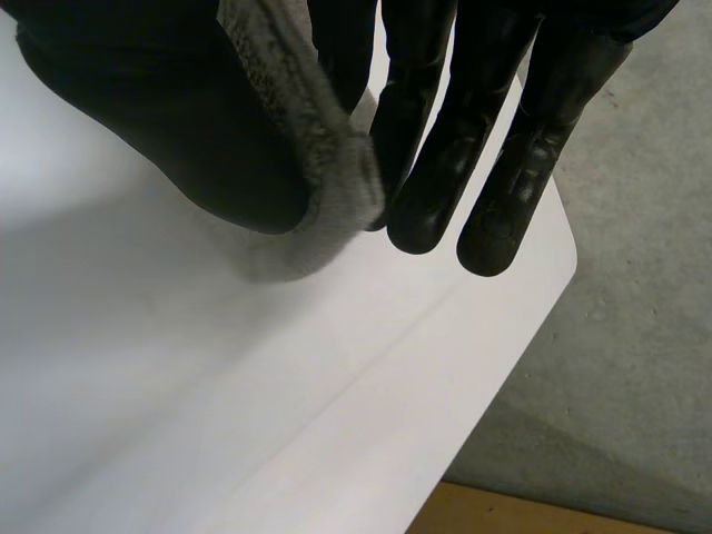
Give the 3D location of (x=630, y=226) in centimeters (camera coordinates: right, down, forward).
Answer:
(42.7, -5.7, 66.7)

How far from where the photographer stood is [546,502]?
1.00 metres

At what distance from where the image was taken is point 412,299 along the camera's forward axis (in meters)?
0.39

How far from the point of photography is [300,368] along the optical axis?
0.31 m

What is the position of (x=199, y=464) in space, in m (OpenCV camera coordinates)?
(-0.091, 0.120, 0.259)

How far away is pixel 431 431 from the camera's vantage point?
1.327 feet

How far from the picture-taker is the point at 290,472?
0.30 metres

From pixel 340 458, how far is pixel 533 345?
0.64 meters

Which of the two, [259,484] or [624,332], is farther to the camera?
[624,332]

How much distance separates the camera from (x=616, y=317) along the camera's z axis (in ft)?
2.41

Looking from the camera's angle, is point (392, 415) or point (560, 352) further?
point (560, 352)

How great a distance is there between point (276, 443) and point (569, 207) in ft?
2.03

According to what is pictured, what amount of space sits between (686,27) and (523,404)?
0.71m

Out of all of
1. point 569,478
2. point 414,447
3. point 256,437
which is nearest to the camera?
point 256,437

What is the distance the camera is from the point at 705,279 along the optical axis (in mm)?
633

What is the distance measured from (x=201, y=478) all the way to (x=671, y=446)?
846 millimetres

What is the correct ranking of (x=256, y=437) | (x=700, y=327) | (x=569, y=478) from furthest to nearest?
(x=569, y=478)
(x=700, y=327)
(x=256, y=437)

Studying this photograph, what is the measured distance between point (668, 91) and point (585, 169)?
0.463 ft

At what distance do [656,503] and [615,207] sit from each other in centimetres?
59.0

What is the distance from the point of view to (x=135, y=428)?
0.23 m

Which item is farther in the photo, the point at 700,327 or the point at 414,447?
the point at 700,327

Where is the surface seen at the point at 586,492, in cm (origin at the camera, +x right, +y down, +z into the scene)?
(49.8, 48.6, 92.1)

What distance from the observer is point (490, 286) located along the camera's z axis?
492 millimetres
